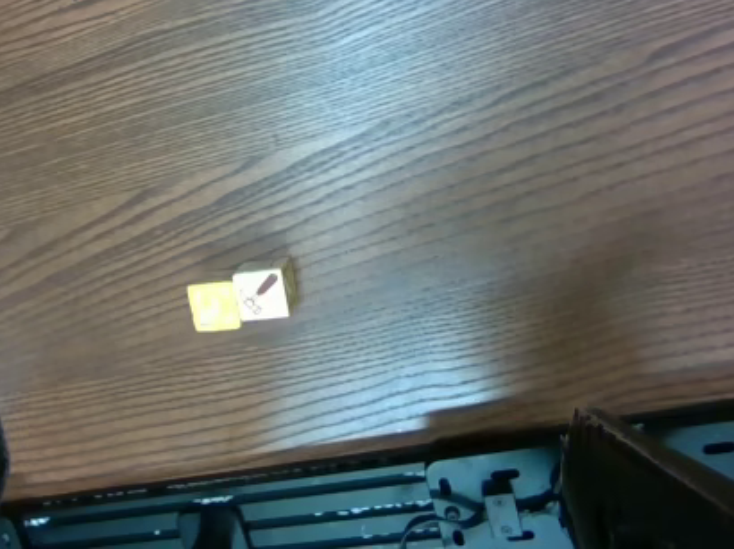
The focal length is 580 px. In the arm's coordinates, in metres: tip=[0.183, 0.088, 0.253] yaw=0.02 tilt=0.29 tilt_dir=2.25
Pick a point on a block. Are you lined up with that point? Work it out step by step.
Block: pixel (264, 279)
Going straight down, the gripper lands at: (365, 197)
Offset right in the image ≈ -0.057 m
Offset up in the image ≈ -0.046 m
Image right, in the arm's axes = (cos(yaw), sin(yaw)) = (cos(0.02), sin(0.02)) = (1.000, 0.020)
Image up, in the arm's axes = (-sin(yaw), cos(yaw)) = (-0.020, 1.000)
Move = offset right * image right + offset up * image up = -0.057 * (1.000, 0.020) + (-0.046) * (-0.020, 1.000) = (-0.056, -0.047) m
New position = tip + move = (0.183, 0.088) + (-0.056, -0.047) = (0.127, 0.041) m
Length of the move = sqrt((-0.056)^2 + (-0.047)^2) = 0.073 m
Lined up (within 0.02 m)? 0.073 >= 0.02, so no
